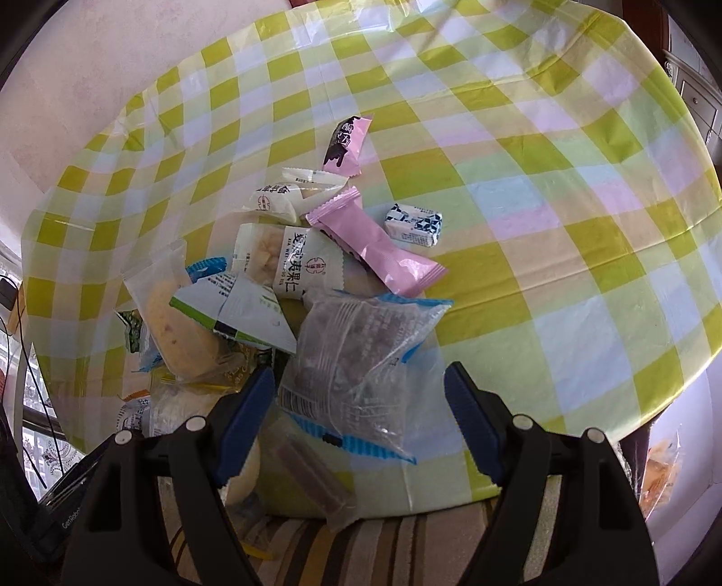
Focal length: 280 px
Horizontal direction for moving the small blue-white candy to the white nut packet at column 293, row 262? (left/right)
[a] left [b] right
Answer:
a
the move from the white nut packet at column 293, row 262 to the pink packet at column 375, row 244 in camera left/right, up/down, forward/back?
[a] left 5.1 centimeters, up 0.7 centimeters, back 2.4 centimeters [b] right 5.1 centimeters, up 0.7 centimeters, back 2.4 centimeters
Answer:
b
